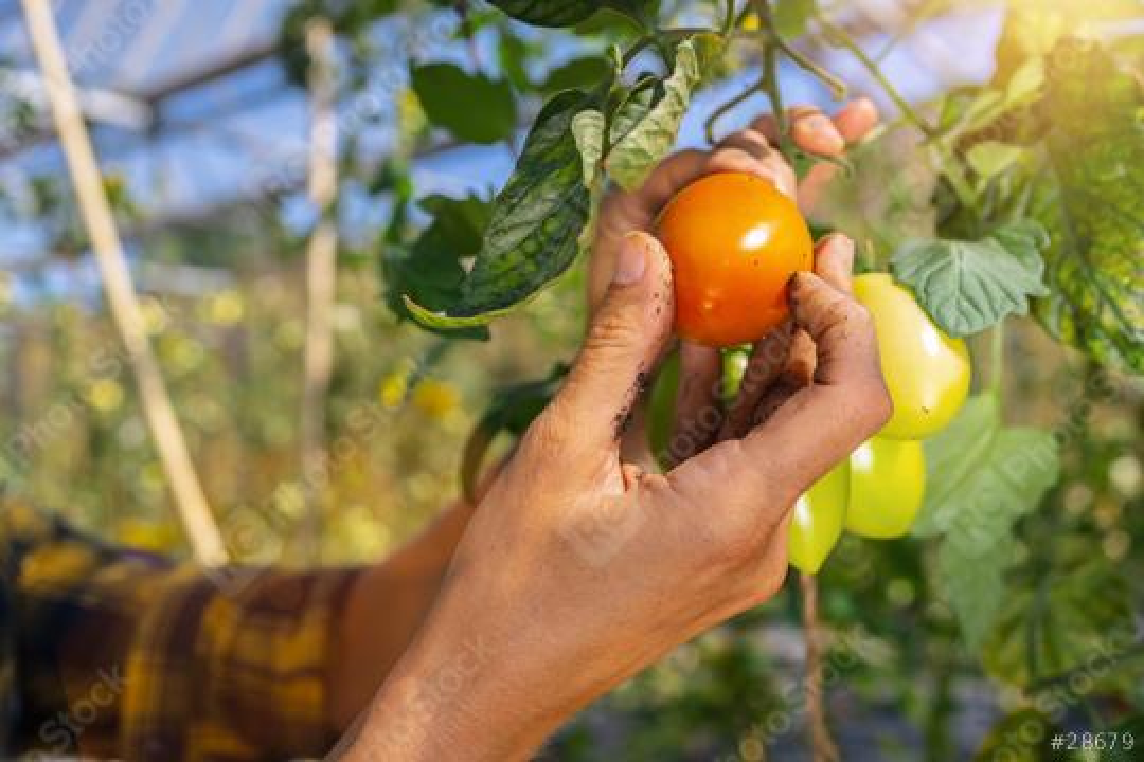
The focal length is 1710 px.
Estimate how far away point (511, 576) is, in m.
0.543
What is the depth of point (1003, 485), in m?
0.676
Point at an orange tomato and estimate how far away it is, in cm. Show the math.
Position in the image: (731, 257)
Edges: (725, 346), (740, 172)
Apparent size = √((740 - 725)² + (346 - 172)²) = 175 px
True size ≈ 5.8 cm
Depth = focal length · true size / apparent size = 1710 · 5.8 / 175 = 56.7 cm
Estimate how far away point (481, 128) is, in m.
0.721
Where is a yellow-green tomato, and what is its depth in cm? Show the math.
Position in the image: (914, 360)
Edges: (880, 274), (941, 428)
Apparent size = √((941 - 880)² + (428 - 274)²) = 166 px
True size ≈ 5.6 cm
Depth = focal length · true size / apparent size = 1710 · 5.6 / 166 = 57.7 cm
